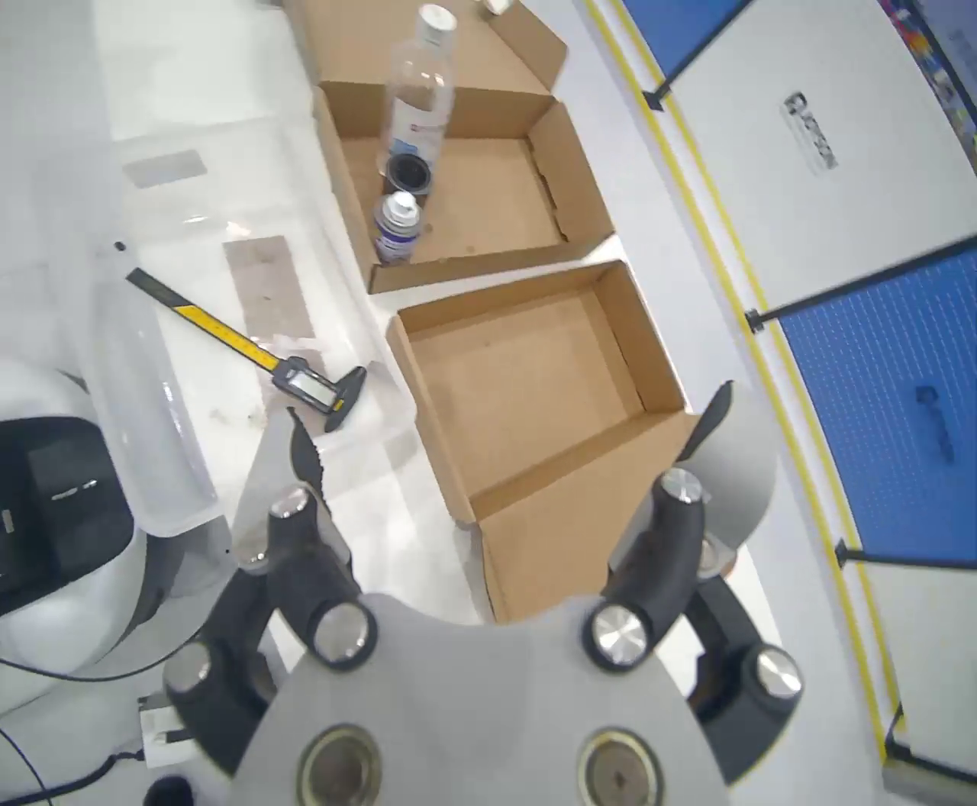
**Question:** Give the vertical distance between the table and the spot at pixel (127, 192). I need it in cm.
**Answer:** 0.0 cm

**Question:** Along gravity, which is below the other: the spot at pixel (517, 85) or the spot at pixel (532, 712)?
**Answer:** the spot at pixel (517, 85)

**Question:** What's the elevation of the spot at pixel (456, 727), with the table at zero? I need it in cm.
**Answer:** 34.1 cm

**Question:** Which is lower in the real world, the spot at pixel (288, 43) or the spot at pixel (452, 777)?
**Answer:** the spot at pixel (288, 43)

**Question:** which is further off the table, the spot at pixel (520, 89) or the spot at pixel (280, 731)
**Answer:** the spot at pixel (280, 731)

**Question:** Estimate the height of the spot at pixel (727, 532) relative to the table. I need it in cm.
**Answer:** 33.4 cm

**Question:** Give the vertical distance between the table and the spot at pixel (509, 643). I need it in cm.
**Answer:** 33.7 cm

